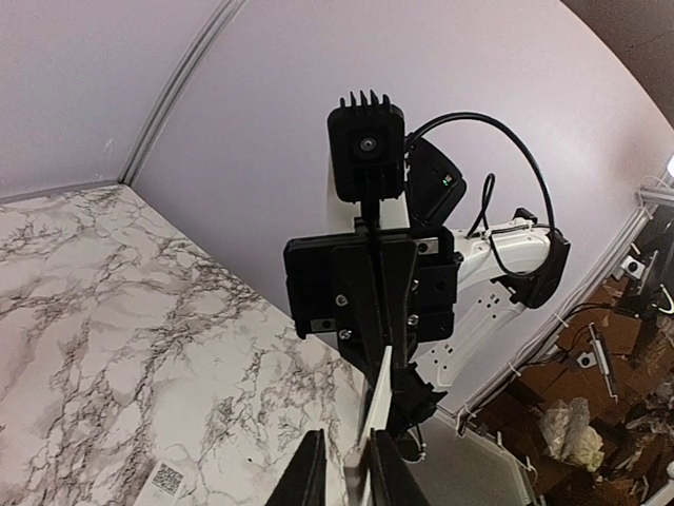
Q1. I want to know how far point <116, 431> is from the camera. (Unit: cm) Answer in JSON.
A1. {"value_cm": 29.8}

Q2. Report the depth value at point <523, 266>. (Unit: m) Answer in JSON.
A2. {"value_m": 0.395}

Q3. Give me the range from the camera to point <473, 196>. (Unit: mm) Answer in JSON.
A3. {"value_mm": 683}

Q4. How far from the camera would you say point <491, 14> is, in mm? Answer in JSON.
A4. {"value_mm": 582}

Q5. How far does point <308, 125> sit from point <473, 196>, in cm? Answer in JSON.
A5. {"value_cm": 36.7}

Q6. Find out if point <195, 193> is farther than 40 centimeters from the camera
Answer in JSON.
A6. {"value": true}

